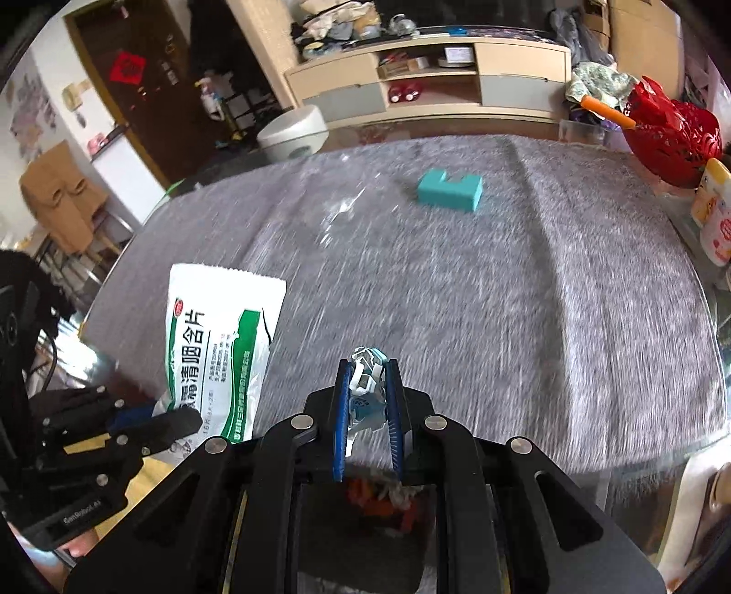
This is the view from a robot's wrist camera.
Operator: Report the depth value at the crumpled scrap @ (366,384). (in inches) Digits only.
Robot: 4.5
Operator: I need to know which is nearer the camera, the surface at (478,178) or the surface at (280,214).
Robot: surface at (478,178)
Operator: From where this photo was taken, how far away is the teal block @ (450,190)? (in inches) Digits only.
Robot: 9.7
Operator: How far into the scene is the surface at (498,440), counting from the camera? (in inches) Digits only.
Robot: 5.6
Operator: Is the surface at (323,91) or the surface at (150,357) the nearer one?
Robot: surface at (150,357)
